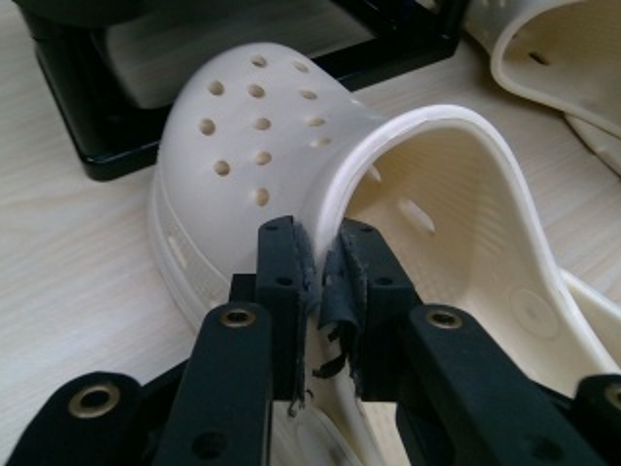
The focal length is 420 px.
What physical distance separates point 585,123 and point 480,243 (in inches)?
8.15

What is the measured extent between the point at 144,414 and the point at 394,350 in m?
0.044

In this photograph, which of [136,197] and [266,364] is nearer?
[266,364]

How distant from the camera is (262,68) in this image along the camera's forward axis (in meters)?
0.179

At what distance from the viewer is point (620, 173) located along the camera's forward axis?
259mm

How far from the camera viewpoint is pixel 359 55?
0.932 ft

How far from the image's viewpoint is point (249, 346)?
0.065 m

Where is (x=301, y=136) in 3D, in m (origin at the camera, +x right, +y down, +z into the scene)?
(-0.003, -0.033, 0.146)

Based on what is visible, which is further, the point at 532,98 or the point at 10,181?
the point at 532,98

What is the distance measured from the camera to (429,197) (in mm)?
154

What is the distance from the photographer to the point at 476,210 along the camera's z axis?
5.00 inches

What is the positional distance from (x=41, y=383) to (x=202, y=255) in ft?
0.316

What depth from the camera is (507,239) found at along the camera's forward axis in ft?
0.393

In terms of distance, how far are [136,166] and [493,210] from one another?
18.1 centimetres

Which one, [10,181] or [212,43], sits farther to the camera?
[212,43]

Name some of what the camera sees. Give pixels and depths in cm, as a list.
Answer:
- clog (257,136): 15.2 cm

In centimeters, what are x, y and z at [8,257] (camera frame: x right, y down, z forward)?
(-14.3, 1.2, 18.9)

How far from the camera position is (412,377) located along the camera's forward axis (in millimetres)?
74
